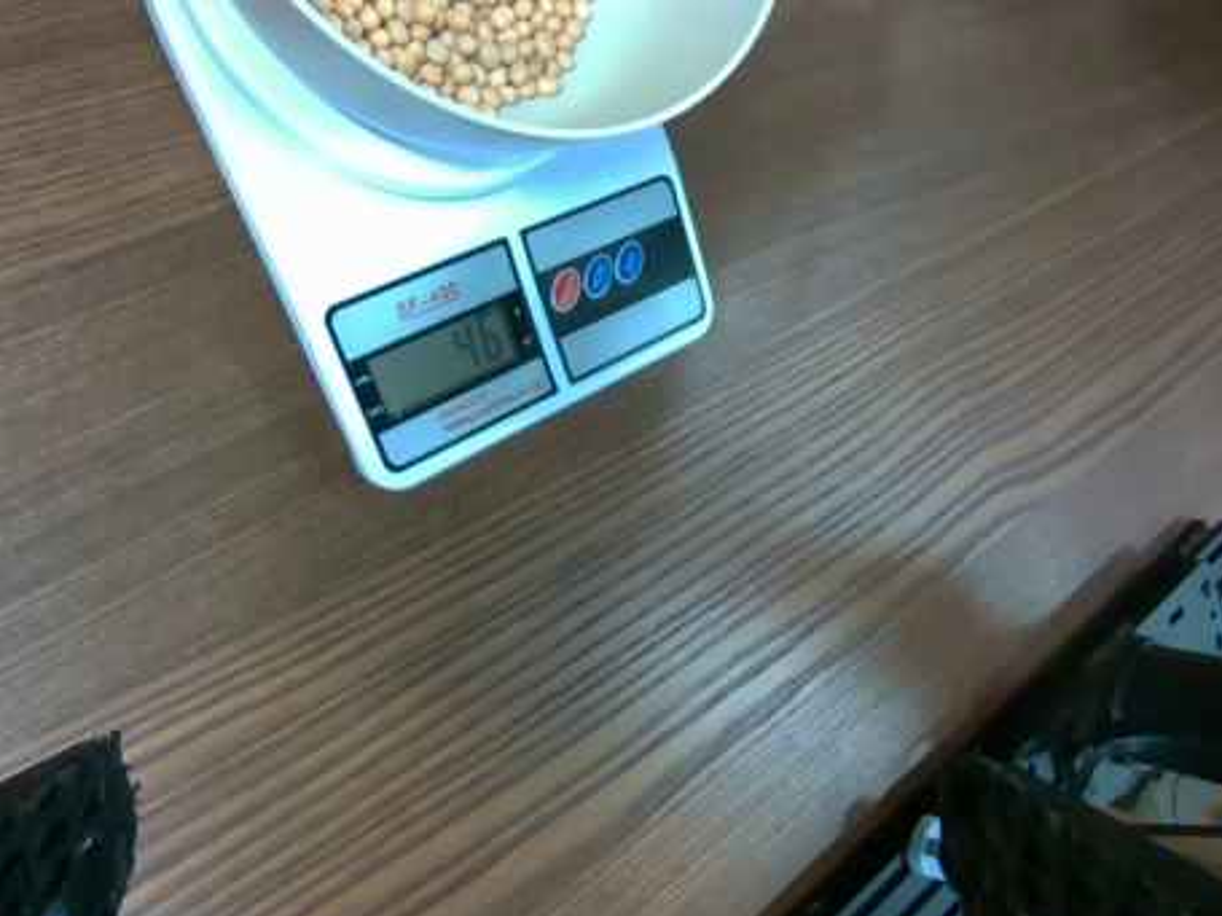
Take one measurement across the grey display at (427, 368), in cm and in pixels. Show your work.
Real span ≈ 4.9 cm
Edge pixels: (380, 391), (512, 330)
Apparent span = √((512 − 380)² + (391 − 330)²) = 145 px
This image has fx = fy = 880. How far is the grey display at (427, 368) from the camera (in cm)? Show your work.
Distance = focal length × real span ÷ apparent span = 880 × 4.9 ÷ 145 = 29.7 cm
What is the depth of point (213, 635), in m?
0.266
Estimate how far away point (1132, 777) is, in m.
0.449
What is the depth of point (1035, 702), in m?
0.446
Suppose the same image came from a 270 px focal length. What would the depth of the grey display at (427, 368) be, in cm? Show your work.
Distance = focal length × real span ÷ apparent span = 270 × 4.9 ÷ 145 = 9.1 cm
